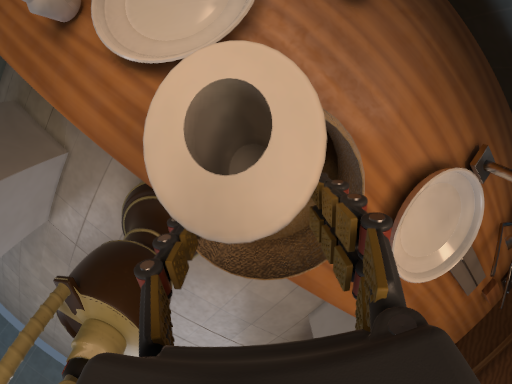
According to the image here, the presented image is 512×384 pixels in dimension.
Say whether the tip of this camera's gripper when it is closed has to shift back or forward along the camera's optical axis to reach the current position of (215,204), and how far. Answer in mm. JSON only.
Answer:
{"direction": "back", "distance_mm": 69}

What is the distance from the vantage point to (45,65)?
350 mm

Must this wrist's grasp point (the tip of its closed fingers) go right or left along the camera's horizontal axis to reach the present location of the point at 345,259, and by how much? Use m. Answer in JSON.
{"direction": "right", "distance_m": 0.044}

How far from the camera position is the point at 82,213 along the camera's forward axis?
56.44 inches

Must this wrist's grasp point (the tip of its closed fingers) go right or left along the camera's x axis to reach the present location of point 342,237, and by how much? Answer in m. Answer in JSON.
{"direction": "right", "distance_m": 0.041}

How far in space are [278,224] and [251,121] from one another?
0.084 metres

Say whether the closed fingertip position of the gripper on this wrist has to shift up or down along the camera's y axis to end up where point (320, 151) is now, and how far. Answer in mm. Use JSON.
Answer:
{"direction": "up", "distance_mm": 34}

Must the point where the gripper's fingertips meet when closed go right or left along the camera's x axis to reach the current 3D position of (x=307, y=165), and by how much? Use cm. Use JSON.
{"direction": "right", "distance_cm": 1.9}

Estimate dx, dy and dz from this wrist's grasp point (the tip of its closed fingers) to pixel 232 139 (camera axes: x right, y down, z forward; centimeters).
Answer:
(-1.9, -5.6, 1.0)

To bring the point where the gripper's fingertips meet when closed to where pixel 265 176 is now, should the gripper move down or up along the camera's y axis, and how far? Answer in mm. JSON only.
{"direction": "up", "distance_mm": 23}

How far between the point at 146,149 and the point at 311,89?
8.1cm

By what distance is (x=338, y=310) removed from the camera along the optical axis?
1548 millimetres

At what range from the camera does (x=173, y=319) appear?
1.779 meters

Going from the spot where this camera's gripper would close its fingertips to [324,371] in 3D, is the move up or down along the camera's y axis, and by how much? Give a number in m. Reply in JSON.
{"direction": "down", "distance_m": 0.017}

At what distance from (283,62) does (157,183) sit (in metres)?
0.081

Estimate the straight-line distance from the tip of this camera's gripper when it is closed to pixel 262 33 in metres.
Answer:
0.347

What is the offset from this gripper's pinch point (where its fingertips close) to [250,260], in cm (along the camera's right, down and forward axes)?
(-1.1, 10.3, 25.2)

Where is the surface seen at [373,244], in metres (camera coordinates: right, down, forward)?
(0.043, 0.019, 0.083)

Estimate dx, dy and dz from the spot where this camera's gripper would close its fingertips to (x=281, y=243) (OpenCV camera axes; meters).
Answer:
(0.048, 0.083, 0.302)

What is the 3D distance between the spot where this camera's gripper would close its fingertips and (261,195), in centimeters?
7.2
